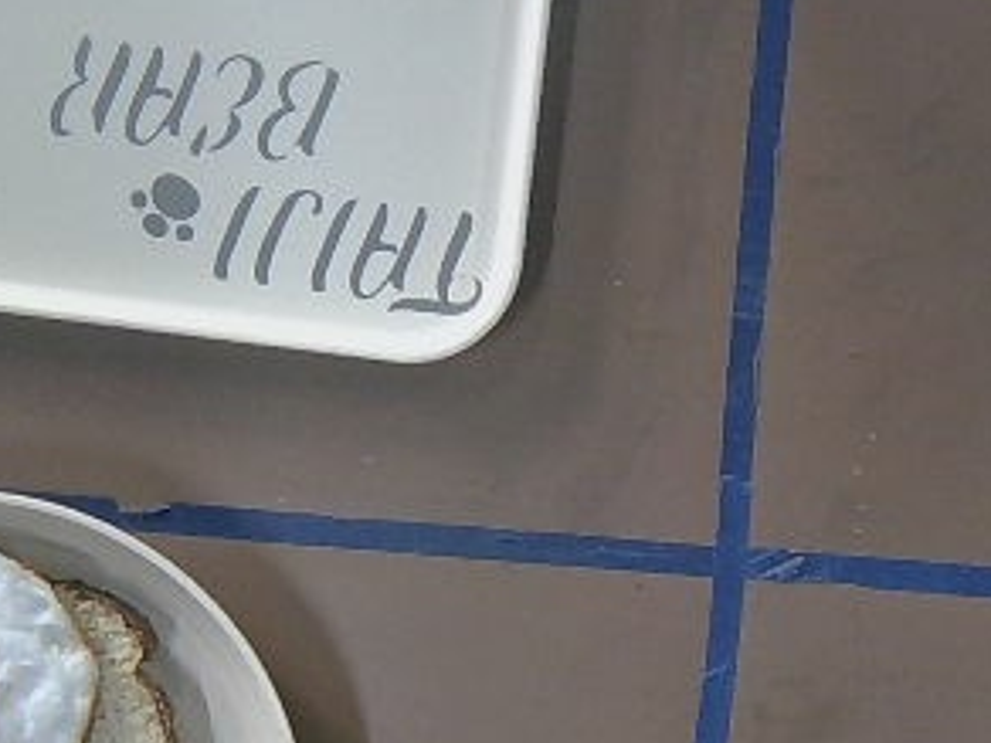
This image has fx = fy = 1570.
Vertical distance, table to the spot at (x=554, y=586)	0 mm
